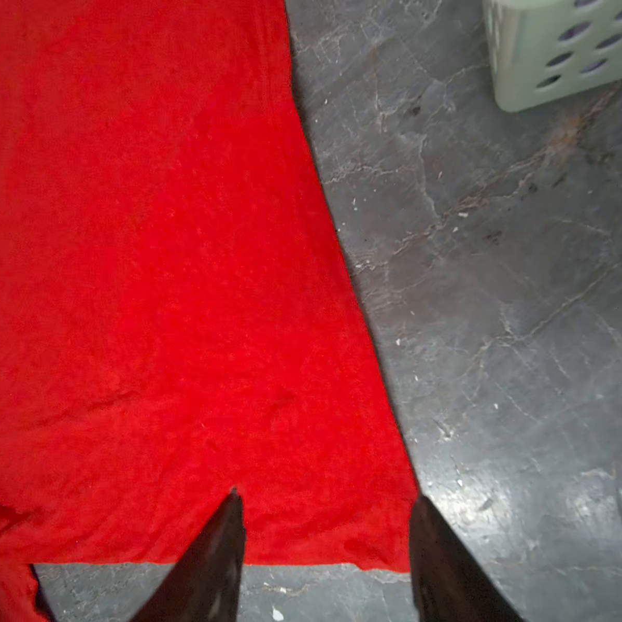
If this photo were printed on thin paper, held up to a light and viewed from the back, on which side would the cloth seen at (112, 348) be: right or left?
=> right
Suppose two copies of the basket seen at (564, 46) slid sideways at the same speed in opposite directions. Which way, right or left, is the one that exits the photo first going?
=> right
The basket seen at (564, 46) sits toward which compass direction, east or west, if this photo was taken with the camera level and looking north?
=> east
